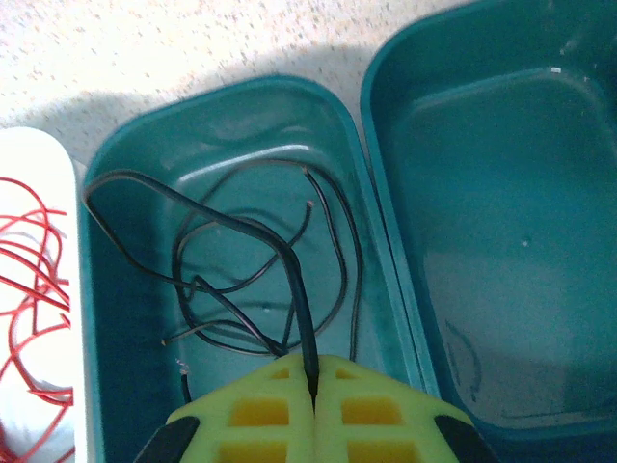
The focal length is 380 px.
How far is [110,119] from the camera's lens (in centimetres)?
30.8

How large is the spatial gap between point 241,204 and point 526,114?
7.81 inches

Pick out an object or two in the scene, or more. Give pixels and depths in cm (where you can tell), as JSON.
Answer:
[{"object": "black cable", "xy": [297, 303]}, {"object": "empty tub", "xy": [501, 241], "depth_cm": 23.0}]

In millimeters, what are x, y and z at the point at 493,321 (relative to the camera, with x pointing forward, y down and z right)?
(222, 51, 108)

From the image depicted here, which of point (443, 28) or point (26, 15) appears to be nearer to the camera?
point (443, 28)

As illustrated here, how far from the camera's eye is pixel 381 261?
0.179m

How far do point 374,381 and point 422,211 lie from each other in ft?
0.601

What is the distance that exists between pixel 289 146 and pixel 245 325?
12.5cm

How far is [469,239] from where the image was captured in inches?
9.22

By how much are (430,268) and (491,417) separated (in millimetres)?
90

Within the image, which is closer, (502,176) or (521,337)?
(521,337)

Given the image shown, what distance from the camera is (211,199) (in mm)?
271

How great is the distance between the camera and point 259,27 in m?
0.298

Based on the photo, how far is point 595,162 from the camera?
0.228 metres

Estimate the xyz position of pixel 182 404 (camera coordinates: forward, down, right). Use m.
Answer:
(0.243, 0.110, -0.083)

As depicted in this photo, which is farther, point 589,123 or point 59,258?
point 59,258

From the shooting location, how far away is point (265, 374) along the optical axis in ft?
0.260

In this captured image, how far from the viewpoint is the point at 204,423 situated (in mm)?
61
